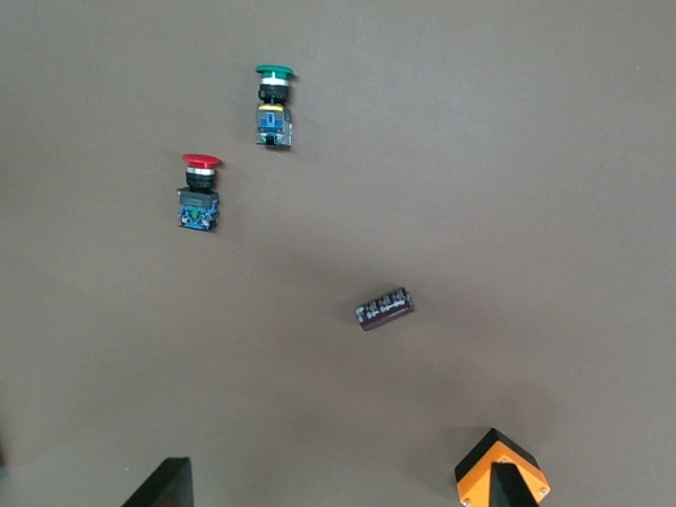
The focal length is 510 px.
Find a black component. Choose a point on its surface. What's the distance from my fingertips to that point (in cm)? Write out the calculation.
Where the fingertips would meet: at (346, 474), depth ≈ 16.4 cm
Black component: at (385, 308), depth ≈ 56.5 cm
Ahead = object depth − fingertip depth = 56.5 − 16.4 = 40.1 cm
Right of the fingertips ≈ 1.8 cm
Down from the fingertips ≈ -4.0 cm
Straight-line distance = √(ahead² + right² + down²) = √(40.1² + 1.8² + (-4.0)²) = 40.3 cm
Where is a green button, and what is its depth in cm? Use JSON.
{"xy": [273, 105], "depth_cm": 50.6}
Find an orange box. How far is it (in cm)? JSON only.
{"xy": [476, 489], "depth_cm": 57.2}
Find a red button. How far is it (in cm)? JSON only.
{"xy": [199, 191], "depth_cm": 53.9}
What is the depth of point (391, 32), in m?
0.520
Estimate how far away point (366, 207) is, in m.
0.563
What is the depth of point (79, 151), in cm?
55.9
